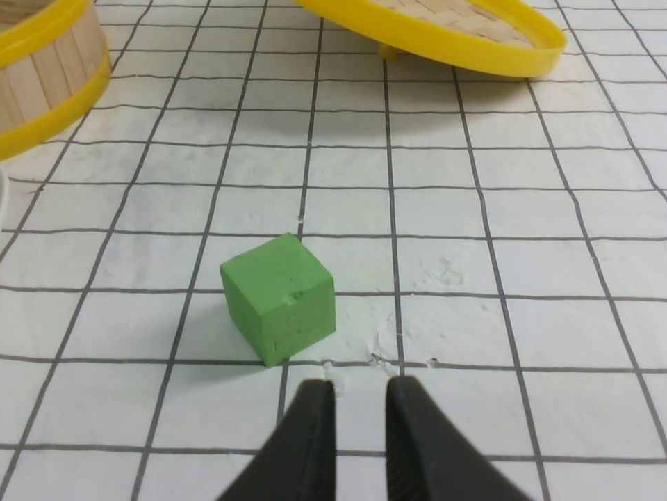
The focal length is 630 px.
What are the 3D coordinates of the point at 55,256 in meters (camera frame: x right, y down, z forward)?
(-0.136, 0.003, 0.310)

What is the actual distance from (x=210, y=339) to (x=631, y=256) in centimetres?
20.2

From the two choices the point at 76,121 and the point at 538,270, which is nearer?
the point at 538,270

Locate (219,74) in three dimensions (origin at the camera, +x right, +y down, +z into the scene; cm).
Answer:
(-7.9, -12.3, 44.3)

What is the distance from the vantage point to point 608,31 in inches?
18.96

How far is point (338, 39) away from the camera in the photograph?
0.481 m

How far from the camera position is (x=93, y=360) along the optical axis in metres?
0.264

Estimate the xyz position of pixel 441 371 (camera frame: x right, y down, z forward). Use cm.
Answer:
(4.4, 5.0, 25.6)

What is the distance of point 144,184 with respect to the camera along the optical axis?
1.156 feet

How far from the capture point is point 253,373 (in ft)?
0.844

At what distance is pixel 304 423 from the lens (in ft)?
0.313

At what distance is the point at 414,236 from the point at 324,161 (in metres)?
0.080

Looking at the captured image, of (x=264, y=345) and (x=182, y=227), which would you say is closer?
(x=264, y=345)

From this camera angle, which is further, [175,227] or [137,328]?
[175,227]

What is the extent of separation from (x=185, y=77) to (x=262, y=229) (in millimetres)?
173

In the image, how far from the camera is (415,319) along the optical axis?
0.908ft

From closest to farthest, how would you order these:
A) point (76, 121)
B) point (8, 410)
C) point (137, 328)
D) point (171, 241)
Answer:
1. point (8, 410)
2. point (137, 328)
3. point (171, 241)
4. point (76, 121)

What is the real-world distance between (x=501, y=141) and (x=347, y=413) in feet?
0.682

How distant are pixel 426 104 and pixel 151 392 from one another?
0.256m

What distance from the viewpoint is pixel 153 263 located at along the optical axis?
0.306 meters

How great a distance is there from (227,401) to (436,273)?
0.114 m

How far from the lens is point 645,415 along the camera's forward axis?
0.790ft

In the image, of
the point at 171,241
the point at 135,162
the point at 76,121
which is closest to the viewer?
the point at 171,241
